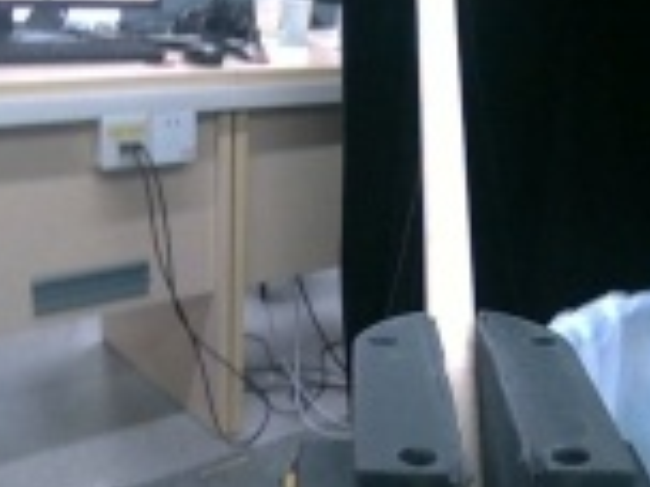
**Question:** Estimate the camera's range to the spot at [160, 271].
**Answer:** Roughly 169 centimetres from the viewpoint.

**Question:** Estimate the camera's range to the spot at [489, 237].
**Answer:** Roughly 160 centimetres from the viewpoint.

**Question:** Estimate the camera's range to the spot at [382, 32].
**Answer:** Roughly 147 centimetres from the viewpoint.

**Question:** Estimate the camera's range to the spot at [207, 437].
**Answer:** Roughly 189 centimetres from the viewpoint.

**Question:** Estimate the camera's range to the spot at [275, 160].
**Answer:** Roughly 177 centimetres from the viewpoint.

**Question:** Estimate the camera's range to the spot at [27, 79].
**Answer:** Roughly 151 centimetres from the viewpoint.

